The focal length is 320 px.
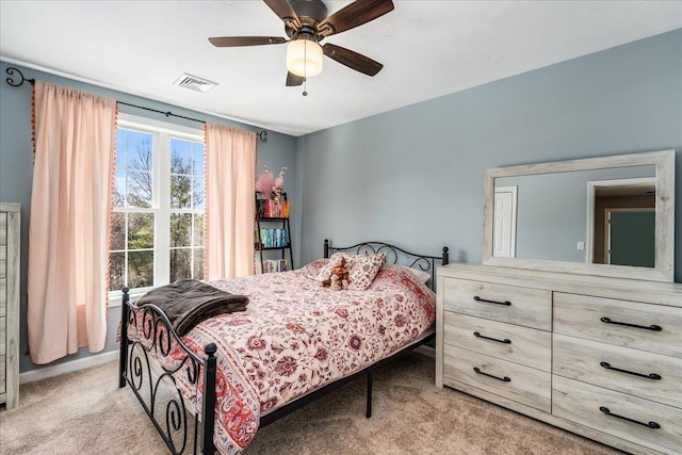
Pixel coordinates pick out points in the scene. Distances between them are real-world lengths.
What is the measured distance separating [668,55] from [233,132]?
3.83m

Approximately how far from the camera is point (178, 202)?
353cm

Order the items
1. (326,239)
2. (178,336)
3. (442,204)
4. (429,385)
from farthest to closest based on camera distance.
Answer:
(326,239)
(442,204)
(429,385)
(178,336)

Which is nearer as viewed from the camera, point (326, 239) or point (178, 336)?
point (178, 336)

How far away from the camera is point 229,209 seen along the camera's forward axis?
371 cm

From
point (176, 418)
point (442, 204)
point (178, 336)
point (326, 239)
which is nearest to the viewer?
point (178, 336)

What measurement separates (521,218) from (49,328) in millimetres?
3970

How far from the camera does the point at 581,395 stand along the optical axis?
1906 millimetres

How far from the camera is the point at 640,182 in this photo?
2.09 metres

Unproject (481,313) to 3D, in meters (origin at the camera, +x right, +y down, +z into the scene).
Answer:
(1.03, 0.64, 2.32)

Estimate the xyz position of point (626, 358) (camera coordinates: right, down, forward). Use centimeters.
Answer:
(161, 74, 178)

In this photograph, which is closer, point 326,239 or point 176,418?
point 176,418

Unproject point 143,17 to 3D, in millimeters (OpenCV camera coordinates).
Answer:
(-1218, -1293, 1940)

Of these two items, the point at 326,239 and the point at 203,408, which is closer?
the point at 203,408

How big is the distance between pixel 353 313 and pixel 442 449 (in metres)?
0.92

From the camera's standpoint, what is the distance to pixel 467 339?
94.2 inches

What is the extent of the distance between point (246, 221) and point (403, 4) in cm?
282

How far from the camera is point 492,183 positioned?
107 inches

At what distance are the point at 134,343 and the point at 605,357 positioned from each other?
3104mm

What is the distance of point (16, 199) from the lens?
8.29 feet

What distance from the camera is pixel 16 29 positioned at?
2090 millimetres

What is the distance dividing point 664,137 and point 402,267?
2.05m

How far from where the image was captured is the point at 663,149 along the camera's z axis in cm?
204
